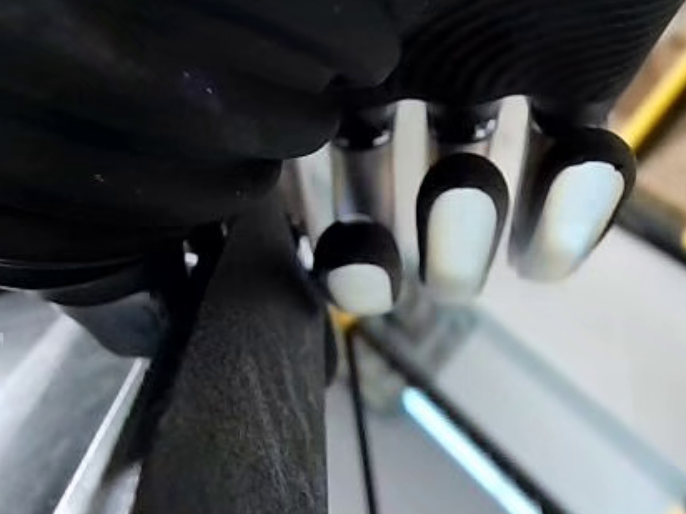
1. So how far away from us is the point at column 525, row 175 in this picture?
10.3 centimetres
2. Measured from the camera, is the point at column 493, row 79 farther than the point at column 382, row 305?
no
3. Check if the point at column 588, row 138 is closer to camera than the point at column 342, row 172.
yes
